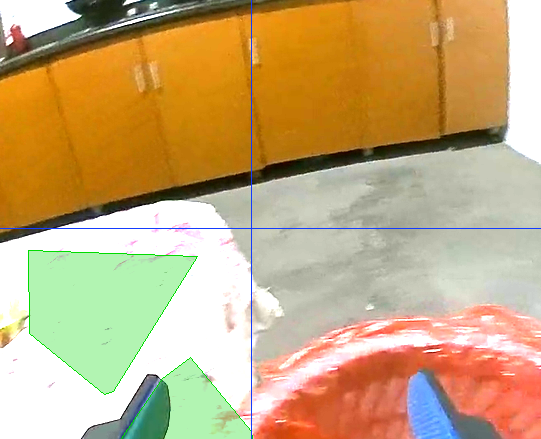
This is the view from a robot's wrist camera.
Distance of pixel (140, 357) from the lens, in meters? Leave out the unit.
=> 0.32
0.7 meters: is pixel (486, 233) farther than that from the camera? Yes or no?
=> yes
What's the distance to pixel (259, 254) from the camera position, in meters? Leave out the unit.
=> 1.37
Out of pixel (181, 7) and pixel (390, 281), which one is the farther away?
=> pixel (181, 7)
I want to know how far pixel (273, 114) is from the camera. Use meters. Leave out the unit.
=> 1.70
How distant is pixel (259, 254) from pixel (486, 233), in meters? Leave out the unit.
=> 0.72
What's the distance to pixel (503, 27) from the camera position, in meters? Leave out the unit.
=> 1.62
